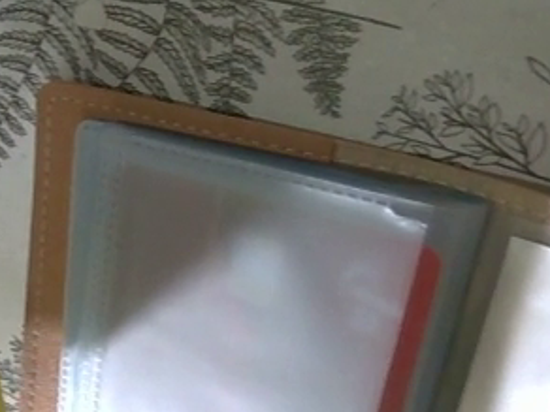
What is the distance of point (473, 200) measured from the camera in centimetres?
10.8

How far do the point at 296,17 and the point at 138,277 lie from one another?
5.0 cm

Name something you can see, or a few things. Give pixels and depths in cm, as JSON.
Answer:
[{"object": "pockets", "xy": [232, 343], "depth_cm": 11.8}, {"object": "red credit card", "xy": [402, 358], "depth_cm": 10.7}]

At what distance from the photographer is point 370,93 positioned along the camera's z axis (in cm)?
11.8

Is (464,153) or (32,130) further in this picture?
(32,130)

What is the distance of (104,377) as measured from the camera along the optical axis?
13.3cm

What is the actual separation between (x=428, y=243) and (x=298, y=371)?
2.9cm

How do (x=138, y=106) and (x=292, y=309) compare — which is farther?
(x=138, y=106)

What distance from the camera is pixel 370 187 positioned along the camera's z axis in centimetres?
10.6

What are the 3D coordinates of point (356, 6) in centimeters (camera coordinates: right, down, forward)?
(1.2, -3.0, 11.6)

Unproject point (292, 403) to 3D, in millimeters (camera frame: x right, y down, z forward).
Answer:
(3, 31, 116)

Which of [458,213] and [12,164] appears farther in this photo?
[12,164]

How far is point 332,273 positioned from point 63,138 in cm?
6.6

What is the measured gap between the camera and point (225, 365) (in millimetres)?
120

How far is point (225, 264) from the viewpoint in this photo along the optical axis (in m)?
0.12

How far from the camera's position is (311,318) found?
0.366ft

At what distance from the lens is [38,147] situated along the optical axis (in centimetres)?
14.7

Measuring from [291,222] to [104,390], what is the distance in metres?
0.05
